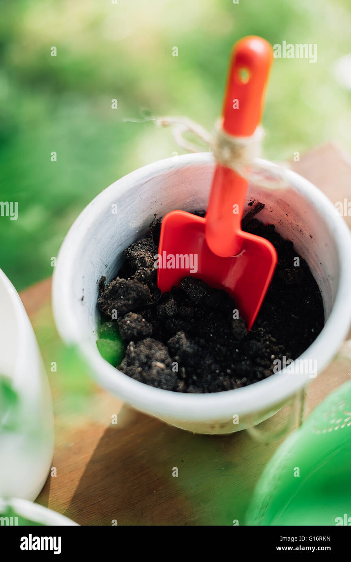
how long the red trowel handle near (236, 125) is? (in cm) 11.6
